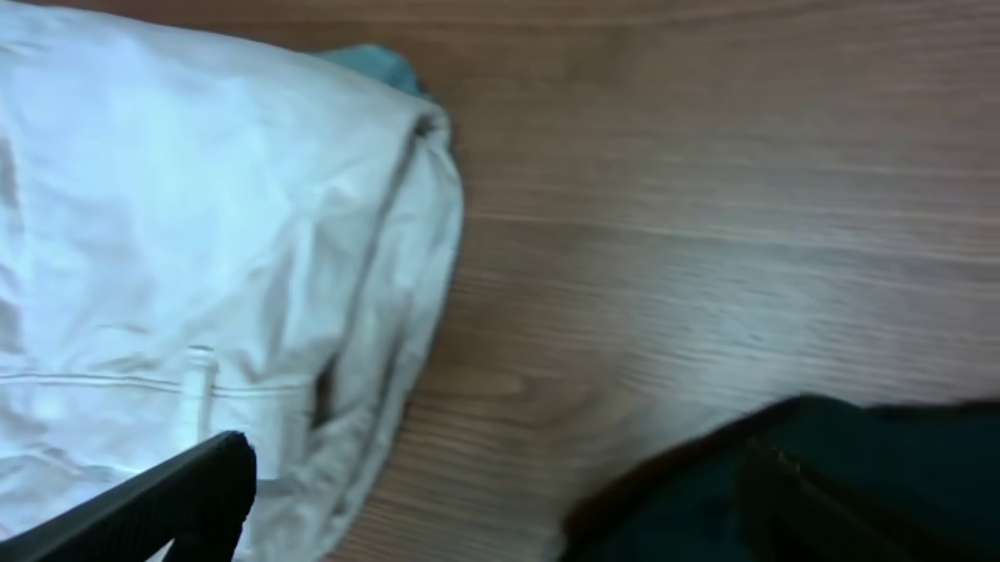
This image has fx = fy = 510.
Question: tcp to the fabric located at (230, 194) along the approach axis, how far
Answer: 151 mm

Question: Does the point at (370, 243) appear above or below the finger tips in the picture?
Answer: above

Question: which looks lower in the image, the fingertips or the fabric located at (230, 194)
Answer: the fingertips

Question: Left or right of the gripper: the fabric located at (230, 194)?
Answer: left

